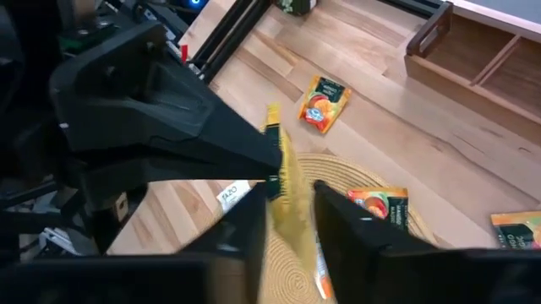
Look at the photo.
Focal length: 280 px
the orange sachet seen at <327, 94>_width (cm) = 6.3
closer to camera (the orange sachet seen at <327, 94> vs the wooden tray seen at <474, 60>) = wooden tray
